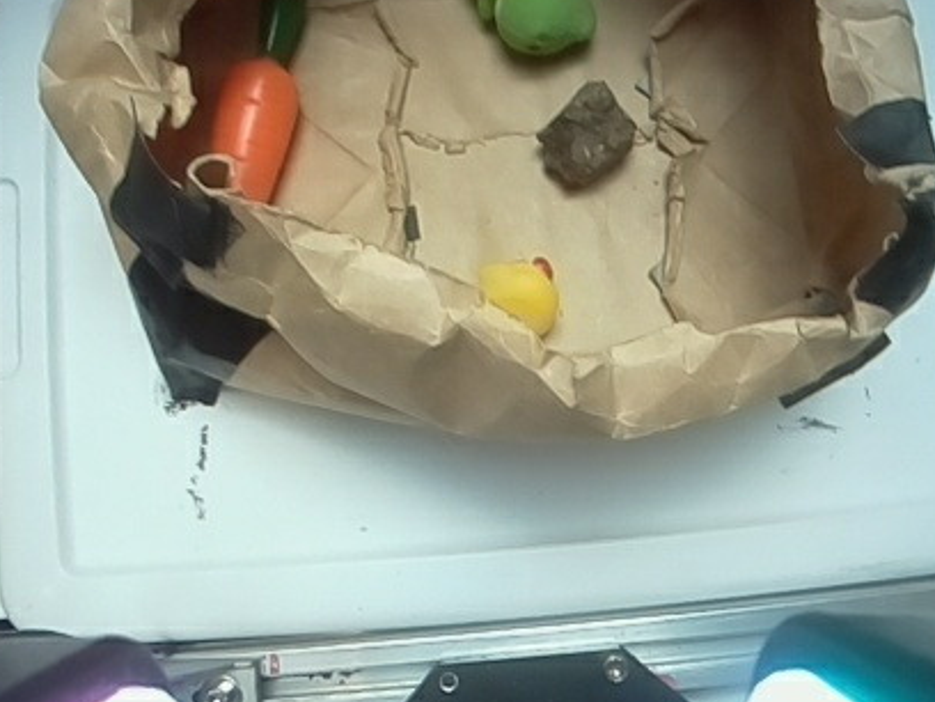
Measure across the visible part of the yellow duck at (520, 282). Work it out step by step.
Physical size ≈ 2.8 cm
Edges: (493, 264), (557, 308)
Size in the image = √((557 − 493)² + (308 − 264)²) = 78 px
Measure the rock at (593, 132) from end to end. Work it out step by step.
Physical size ≈ 3.6 cm
Edges: (553, 177), (618, 106)
Size in the image = √((618 − 553)² + (177 − 106)²) = 96 px
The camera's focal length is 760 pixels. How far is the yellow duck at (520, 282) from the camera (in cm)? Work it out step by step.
Depth = focal length × physical size ÷ size in the image = 760 × 2.8 ÷ 78 = 27.3 cm
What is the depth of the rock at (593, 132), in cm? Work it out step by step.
Depth = focal length × physical size ÷ size in the image = 760 × 3.6 ÷ 96 = 28.5 cm
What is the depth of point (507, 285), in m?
0.275
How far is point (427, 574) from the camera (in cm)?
28.9
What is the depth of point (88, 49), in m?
0.194
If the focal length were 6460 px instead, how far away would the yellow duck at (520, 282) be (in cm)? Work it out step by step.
Depth = focal length × physical size ÷ size in the image = 6460 × 2.8 ÷ 78 = 231.9 cm
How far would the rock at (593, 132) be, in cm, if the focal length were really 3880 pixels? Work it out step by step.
Depth = focal length × physical size ÷ size in the image = 3880 × 3.6 ÷ 96 = 145.5 cm
